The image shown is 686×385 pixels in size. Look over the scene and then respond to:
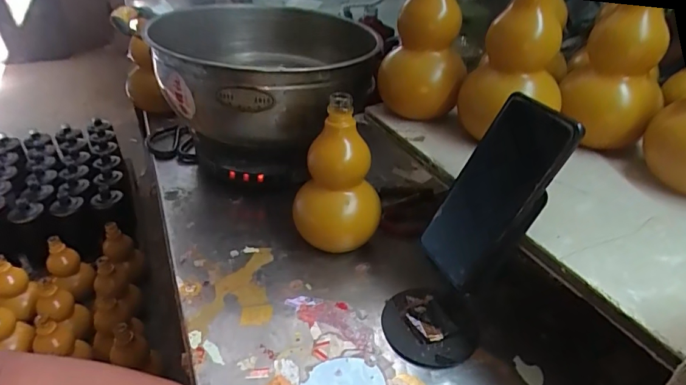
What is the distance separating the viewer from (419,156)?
0.48 m

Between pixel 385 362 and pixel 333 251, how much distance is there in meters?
0.16

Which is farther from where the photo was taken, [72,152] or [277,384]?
[72,152]

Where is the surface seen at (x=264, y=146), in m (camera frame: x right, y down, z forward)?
(-0.099, -0.058, 0.582)

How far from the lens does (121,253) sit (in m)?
1.08

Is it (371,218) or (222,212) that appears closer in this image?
(371,218)

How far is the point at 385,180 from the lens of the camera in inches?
29.69

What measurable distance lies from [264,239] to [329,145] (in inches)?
5.64

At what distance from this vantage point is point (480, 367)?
41.4 cm

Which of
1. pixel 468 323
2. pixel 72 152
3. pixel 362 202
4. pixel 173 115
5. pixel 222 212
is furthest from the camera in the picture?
pixel 72 152

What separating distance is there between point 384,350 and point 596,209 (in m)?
0.23

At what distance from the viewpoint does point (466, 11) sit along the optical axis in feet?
2.33

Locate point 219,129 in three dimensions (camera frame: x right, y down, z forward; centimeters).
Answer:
(-15.4, -8.0, 57.7)

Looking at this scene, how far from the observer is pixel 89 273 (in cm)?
107.5

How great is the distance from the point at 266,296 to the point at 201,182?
0.821 ft

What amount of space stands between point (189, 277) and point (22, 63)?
243.3 centimetres

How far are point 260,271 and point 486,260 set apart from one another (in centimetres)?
24.1

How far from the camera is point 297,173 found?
0.58 metres

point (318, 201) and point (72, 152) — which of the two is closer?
point (318, 201)

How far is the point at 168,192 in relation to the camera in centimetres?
62.0

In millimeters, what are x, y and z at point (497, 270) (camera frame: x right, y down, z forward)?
(132, 66, 392)

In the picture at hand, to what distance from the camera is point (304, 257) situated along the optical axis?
1.750ft

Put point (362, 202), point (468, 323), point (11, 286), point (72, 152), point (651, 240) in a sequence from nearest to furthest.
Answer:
point (651, 240) → point (468, 323) → point (362, 202) → point (11, 286) → point (72, 152)
